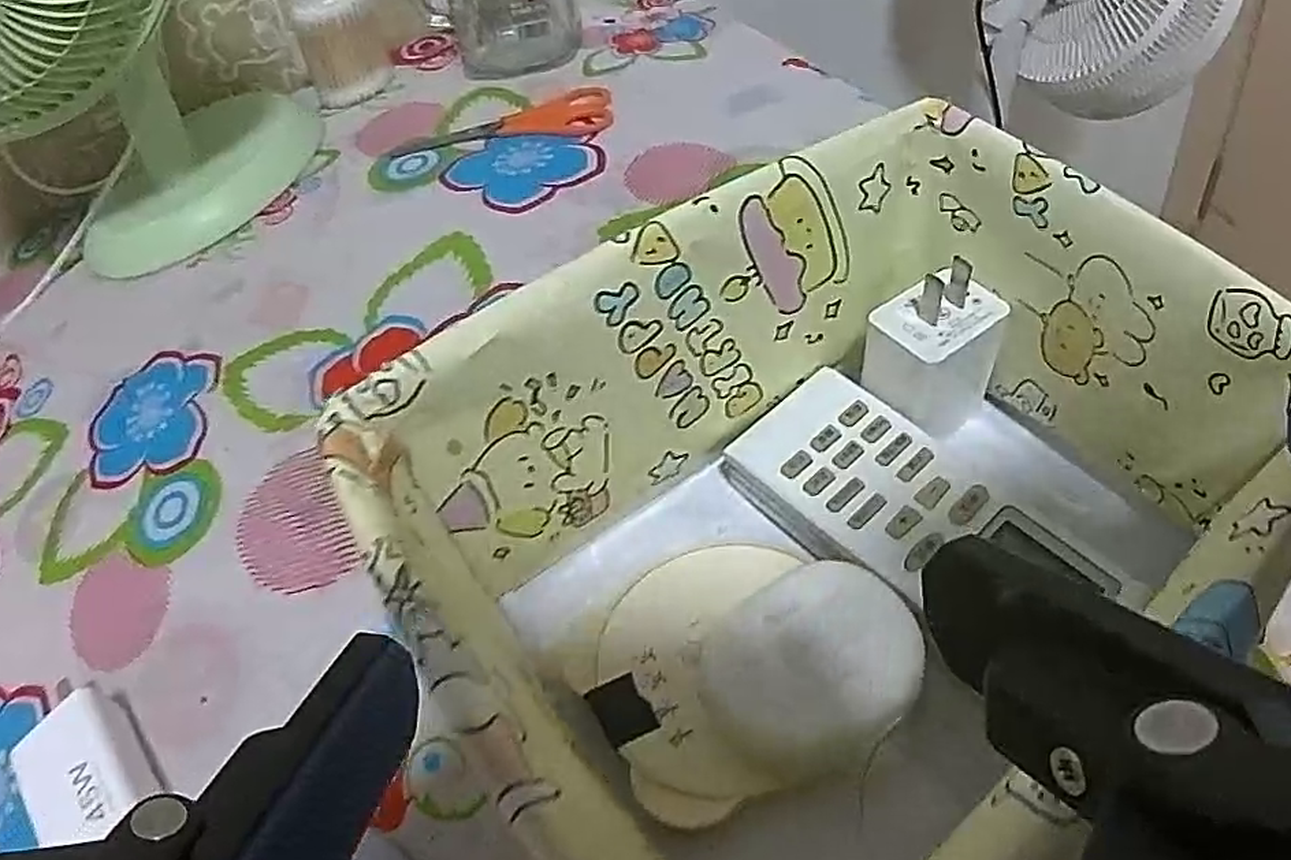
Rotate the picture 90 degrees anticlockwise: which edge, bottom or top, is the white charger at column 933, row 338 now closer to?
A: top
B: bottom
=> A
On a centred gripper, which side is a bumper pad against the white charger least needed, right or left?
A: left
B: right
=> A
